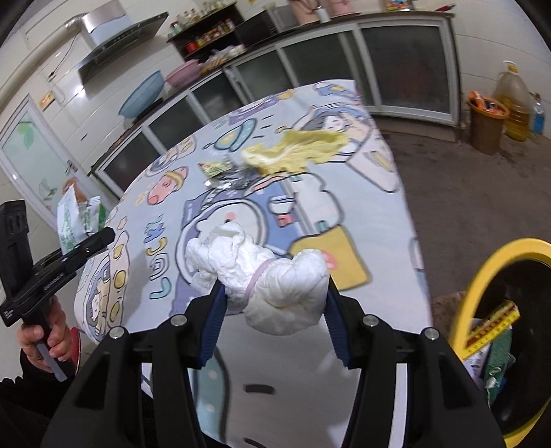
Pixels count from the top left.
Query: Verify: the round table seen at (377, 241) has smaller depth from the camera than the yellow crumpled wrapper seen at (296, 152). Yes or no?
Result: Yes.
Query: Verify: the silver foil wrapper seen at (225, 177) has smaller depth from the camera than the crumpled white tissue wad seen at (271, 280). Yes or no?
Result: No.
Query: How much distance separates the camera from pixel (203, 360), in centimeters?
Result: About 6.6 centimeters.
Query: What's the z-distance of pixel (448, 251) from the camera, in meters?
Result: About 0.597 meters.
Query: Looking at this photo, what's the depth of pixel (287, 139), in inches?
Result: About 14.4 inches.
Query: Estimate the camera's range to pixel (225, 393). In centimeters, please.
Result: About 15.3 centimeters.
